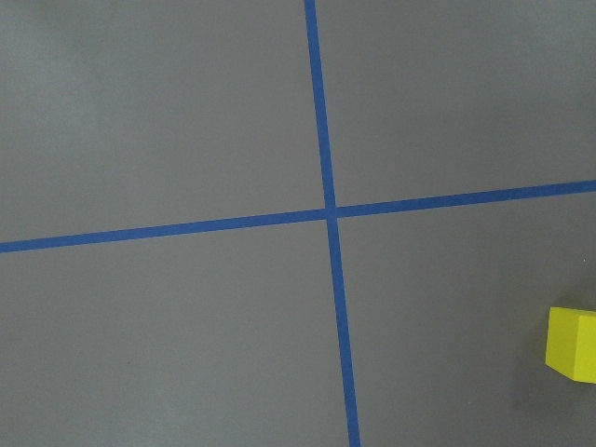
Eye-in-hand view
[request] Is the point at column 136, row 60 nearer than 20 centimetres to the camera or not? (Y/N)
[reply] N
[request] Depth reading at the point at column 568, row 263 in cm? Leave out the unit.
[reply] 38.0
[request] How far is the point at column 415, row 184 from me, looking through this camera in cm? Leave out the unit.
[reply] 39.5
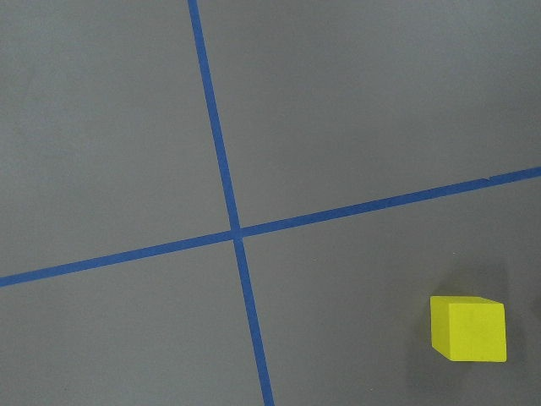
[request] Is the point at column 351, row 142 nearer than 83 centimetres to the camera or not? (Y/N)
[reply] Y
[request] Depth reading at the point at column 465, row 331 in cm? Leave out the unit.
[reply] 34.9
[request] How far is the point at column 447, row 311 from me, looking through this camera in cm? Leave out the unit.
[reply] 35.7
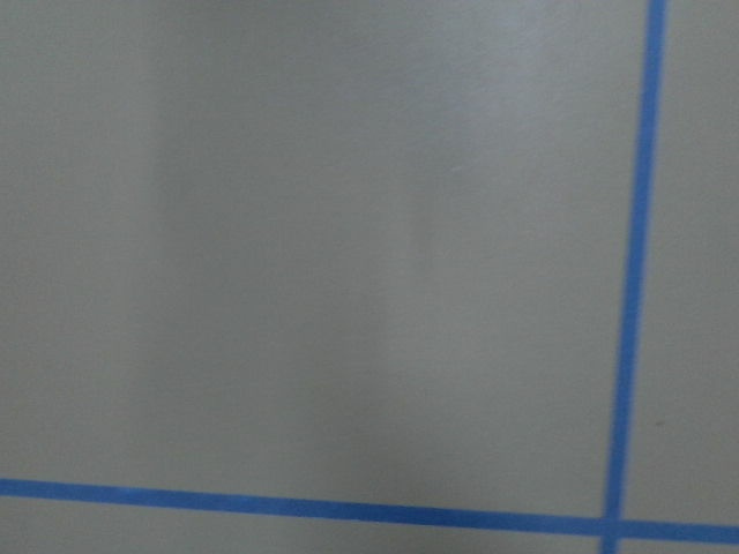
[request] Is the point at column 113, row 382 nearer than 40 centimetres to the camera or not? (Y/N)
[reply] Y
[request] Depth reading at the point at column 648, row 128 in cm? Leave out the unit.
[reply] 29.2
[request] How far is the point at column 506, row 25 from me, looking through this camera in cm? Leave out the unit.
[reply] 29.6
